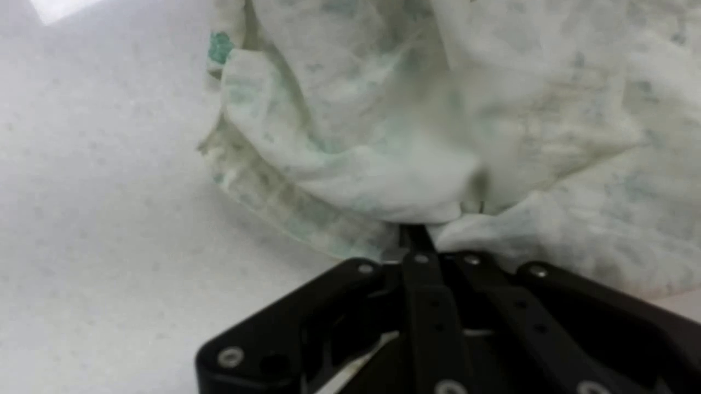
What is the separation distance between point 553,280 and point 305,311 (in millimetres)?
72

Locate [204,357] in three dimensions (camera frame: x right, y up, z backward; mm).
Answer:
(-31, -33, -84)

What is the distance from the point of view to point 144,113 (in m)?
0.168

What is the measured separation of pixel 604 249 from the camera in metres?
0.127

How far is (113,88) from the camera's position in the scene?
0.167m

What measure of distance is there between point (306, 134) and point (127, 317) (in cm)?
12.3

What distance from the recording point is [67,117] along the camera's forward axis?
16.9cm

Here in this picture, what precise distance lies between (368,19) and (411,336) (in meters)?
0.105

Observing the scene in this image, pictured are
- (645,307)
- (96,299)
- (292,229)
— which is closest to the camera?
(645,307)

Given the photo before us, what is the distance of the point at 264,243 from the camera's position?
0.178m

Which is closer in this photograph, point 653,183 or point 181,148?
point 653,183

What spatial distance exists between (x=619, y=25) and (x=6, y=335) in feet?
0.911

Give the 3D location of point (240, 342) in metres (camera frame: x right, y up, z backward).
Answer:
(-0.025, -0.032, -0.089)

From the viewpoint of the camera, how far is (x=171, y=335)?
7.33 inches

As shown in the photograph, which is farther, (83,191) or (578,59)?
(83,191)

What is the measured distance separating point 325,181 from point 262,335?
0.212ft

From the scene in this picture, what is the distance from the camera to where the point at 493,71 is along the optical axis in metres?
0.128

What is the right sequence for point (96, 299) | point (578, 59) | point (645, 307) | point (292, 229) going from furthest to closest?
point (96, 299) → point (292, 229) → point (578, 59) → point (645, 307)

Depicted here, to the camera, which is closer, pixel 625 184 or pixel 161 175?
pixel 625 184

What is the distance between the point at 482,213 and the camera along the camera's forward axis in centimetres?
14.1

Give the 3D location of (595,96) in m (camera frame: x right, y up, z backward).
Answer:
(0.077, 0.033, -0.128)

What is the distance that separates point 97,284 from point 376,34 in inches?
6.39

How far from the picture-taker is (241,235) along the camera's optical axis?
177mm
